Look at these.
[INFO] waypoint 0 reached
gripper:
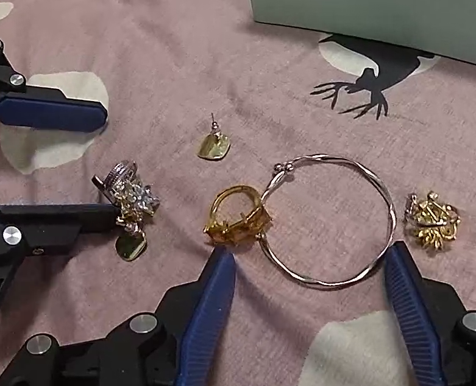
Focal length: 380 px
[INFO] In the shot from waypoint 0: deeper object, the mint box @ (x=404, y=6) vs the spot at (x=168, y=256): the mint box @ (x=404, y=6)
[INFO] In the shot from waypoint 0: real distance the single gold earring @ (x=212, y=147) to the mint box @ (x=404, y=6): 4.7 inches
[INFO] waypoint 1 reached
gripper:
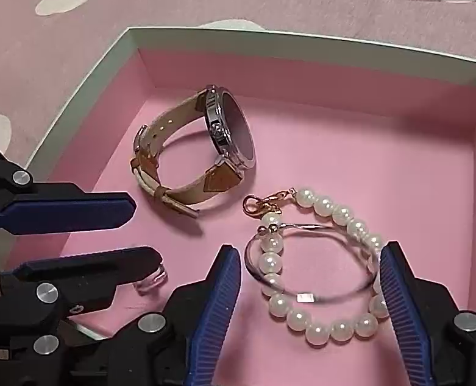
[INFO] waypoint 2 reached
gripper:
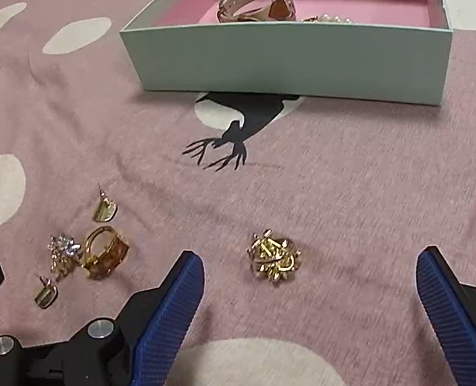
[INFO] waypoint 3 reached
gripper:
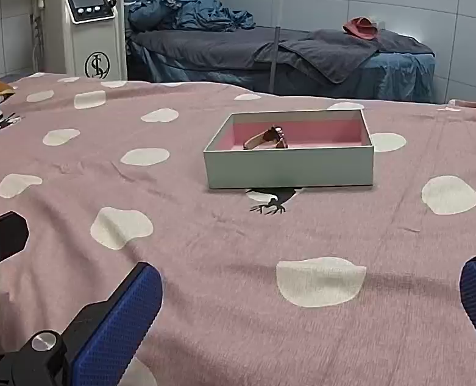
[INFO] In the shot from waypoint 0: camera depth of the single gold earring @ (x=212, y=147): 6.3 inches
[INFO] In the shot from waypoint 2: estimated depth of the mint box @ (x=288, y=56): 7.5 inches
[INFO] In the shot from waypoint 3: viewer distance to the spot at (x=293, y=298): 10.4 inches
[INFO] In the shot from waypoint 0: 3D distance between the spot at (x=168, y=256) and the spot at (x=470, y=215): 4.4 inches
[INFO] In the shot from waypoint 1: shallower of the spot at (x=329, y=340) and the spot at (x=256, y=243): the spot at (x=329, y=340)
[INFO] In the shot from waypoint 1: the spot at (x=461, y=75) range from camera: 5.5 inches
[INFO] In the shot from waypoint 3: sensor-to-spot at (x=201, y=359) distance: 8.7 inches
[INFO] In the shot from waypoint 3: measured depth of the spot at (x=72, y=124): 25.8 inches
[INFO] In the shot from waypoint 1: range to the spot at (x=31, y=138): 8.6 inches
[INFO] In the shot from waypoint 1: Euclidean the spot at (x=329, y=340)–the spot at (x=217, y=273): 2.4 inches
